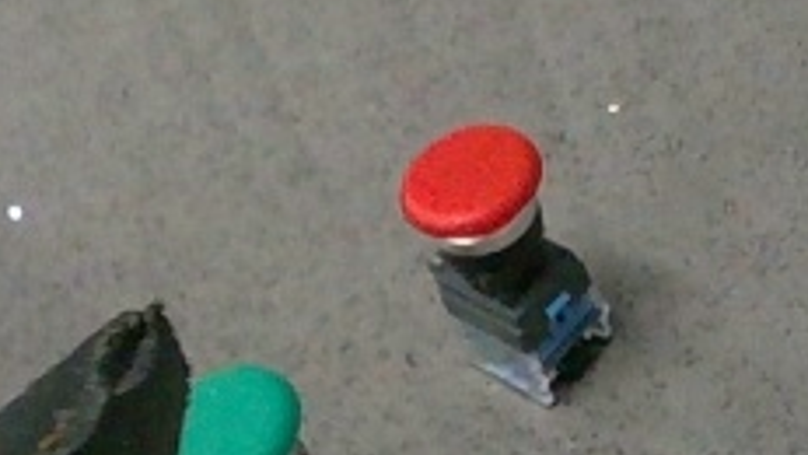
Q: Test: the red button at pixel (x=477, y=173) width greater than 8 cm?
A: No.
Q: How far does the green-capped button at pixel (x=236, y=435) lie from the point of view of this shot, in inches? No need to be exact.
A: Approximately 12 in.
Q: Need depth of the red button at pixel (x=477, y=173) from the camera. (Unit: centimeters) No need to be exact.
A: Approximately 35 cm.
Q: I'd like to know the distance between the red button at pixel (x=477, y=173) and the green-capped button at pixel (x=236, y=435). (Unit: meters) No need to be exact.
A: Approximately 0.09 m.
